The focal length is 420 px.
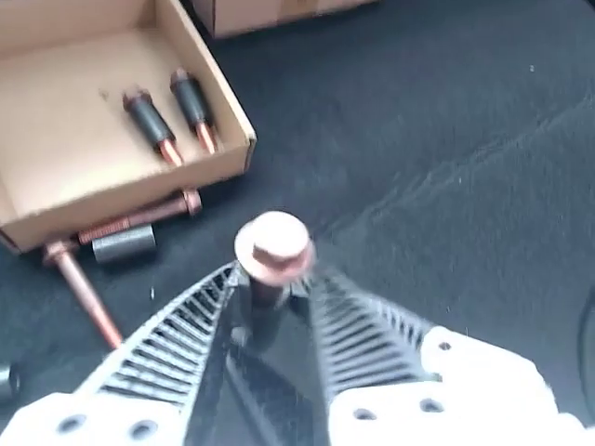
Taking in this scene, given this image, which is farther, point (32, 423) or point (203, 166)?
point (203, 166)

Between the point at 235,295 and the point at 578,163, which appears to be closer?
the point at 235,295

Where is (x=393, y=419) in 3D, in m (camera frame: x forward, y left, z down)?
(0.073, -0.018, 0.035)

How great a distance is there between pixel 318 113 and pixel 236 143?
2.99 inches

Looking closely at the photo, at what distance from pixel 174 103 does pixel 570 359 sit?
1.033 feet

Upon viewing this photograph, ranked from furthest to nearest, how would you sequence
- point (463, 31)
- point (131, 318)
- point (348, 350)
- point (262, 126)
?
point (463, 31), point (262, 126), point (131, 318), point (348, 350)

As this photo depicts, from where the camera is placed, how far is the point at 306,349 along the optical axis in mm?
241

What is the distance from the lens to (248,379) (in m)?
0.23

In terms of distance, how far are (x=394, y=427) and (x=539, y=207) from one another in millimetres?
313

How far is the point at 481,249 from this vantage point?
29.9 centimetres

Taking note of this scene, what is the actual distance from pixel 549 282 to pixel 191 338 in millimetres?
296

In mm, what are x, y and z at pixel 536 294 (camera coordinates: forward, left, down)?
(298, -174, 54)

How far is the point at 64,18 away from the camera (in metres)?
0.26

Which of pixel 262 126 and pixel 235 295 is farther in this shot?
pixel 262 126

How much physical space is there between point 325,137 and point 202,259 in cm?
12.4

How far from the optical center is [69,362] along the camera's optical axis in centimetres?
21.0

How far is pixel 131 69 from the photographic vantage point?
0.28m

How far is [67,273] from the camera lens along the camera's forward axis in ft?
0.71

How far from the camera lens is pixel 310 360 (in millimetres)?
240

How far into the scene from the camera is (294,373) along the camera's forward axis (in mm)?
235

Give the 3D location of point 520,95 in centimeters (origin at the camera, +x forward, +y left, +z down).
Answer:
(36.9, -20.1, -10.6)

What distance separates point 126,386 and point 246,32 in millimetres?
288

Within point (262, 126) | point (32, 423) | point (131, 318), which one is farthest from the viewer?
point (262, 126)
